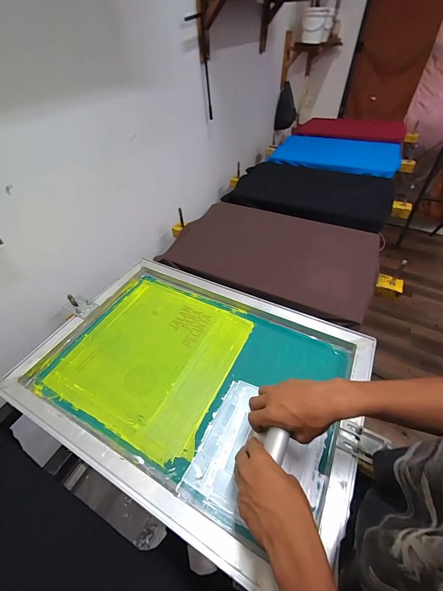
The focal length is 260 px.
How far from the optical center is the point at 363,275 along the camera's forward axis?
77.2cm

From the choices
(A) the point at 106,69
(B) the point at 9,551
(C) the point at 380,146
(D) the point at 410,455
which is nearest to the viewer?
(D) the point at 410,455

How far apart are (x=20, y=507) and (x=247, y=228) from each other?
96.2 centimetres

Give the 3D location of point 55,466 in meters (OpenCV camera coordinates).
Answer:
(-0.321, 0.331, 0.501)

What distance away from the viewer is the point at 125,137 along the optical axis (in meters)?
1.058

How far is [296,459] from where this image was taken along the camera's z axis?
17.38 inches

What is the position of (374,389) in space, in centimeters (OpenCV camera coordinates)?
(19.7, 12.1, 33.3)

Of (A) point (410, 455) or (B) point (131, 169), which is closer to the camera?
(A) point (410, 455)

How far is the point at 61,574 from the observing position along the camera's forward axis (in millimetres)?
452

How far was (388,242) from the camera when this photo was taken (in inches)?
88.64

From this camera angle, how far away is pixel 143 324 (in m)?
0.648

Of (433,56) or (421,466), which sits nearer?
(421,466)

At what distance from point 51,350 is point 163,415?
11.91 inches

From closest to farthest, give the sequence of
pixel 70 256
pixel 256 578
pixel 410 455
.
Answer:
1. pixel 410 455
2. pixel 256 578
3. pixel 70 256

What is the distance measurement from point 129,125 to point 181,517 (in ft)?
4.042

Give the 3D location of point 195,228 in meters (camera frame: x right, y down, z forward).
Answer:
(-0.100, -0.255, 0.982)

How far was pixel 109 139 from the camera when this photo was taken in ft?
3.434

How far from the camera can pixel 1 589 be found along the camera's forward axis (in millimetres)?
416

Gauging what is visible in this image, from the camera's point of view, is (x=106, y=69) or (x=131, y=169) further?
(x=131, y=169)

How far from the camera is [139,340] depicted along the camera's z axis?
61.5 cm

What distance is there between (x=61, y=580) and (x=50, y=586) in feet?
0.052

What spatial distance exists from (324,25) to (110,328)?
1997 mm

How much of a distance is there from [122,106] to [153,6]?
36.6 cm
